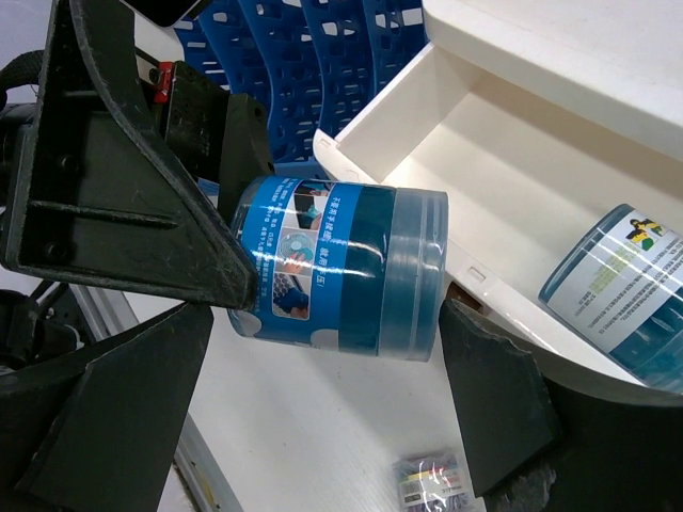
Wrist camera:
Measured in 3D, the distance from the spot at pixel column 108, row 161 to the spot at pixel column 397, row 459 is 34.9cm.
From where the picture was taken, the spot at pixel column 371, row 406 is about 40.6cm away.
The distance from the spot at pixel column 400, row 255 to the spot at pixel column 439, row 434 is 30.5cm.
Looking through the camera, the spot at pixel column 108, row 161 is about 14.0cm away.
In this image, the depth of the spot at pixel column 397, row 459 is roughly 38.2cm.
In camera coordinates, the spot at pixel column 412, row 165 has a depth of 30.6cm.
